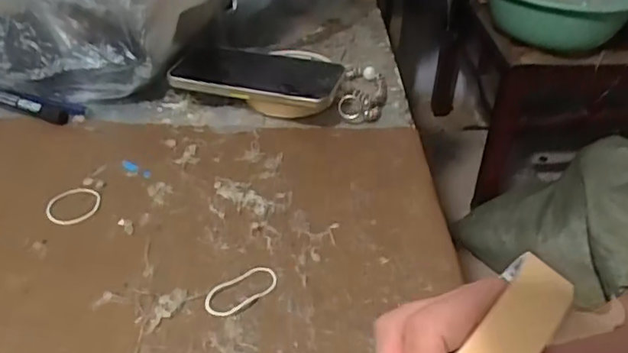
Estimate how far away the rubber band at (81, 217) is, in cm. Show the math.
Opposite edges: (46, 215), (101, 197)
Real span ≈ 4.4 cm
Span in the image = sqrt((101 - 46)^2 + (215 - 197)^2) = 58 px
Focal length ≈ 580 px
Distance = focal length * real span / span in the image = 580 * 4.4 / 58 = 44.0 cm
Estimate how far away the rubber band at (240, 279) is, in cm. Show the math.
Opposite edges: (204, 308), (276, 274)
Real span ≈ 5.2 cm
Span in the image = sqrt((276 - 204)^2 + (308 - 274)^2) = 80 px
Distance = focal length * real span / span in the image = 580 * 5.2 / 80 = 37.7 cm
